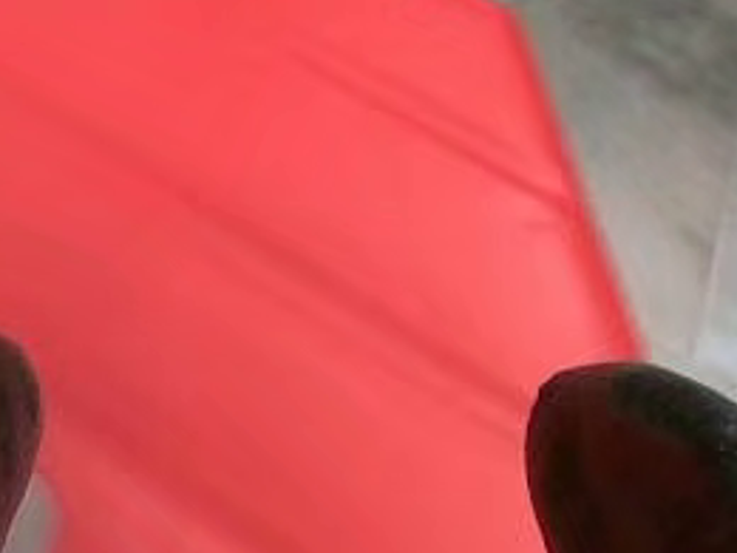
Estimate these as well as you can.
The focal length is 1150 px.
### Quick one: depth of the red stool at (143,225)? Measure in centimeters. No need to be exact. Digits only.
23

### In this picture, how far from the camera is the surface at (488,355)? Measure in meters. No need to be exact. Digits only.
0.23

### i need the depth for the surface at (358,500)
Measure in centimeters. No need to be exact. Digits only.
21

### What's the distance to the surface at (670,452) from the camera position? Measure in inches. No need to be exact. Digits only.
3

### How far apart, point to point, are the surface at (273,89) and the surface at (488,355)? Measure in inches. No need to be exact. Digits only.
3

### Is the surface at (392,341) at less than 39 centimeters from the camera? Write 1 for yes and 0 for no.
1

